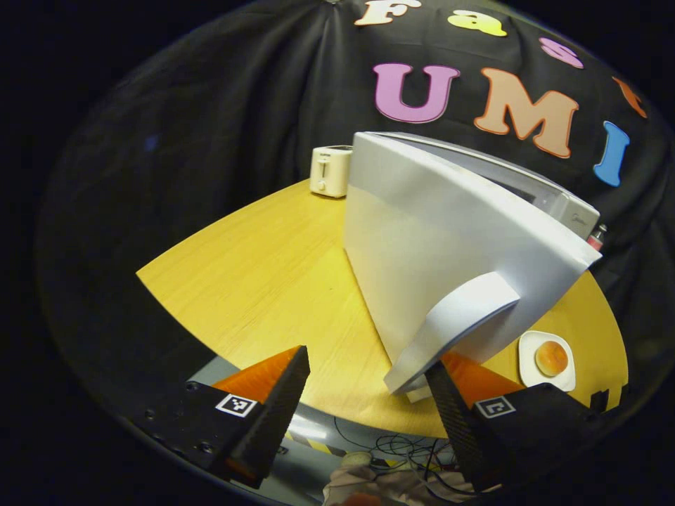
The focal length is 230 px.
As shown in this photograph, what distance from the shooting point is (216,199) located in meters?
0.653

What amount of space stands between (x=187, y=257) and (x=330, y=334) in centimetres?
34.2

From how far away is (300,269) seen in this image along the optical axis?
389mm

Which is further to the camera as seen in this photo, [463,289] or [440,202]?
[440,202]

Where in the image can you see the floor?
(384, 450)

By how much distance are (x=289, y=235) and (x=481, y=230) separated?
425mm

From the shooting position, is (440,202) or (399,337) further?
(399,337)

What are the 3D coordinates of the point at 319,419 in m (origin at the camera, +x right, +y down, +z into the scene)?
(-0.028, 0.200, 0.177)

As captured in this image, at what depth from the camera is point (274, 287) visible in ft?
1.141

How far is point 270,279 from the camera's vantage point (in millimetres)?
363

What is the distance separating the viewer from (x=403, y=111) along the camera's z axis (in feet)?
2.050

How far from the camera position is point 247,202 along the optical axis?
0.821 m

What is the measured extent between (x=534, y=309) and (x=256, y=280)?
36.5cm

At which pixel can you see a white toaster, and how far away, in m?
(330, 170), 0.607 m

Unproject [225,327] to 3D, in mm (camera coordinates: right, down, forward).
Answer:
(-160, 114, 271)

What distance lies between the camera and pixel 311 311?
1.016 ft

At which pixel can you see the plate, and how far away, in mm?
[530, 348], 222 mm

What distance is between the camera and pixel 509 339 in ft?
0.266

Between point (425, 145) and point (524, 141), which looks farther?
point (524, 141)

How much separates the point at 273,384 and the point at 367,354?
0.186 meters
